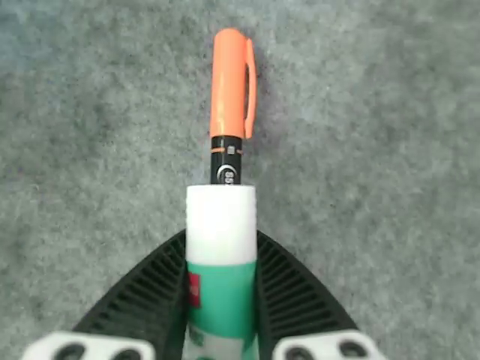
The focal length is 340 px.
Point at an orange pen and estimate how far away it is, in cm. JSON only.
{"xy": [230, 127], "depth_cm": 11.4}
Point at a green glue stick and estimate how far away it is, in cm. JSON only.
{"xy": [220, 210], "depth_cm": 10.5}
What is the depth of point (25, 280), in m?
0.144
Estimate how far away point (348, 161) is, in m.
0.143
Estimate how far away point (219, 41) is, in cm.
12.4
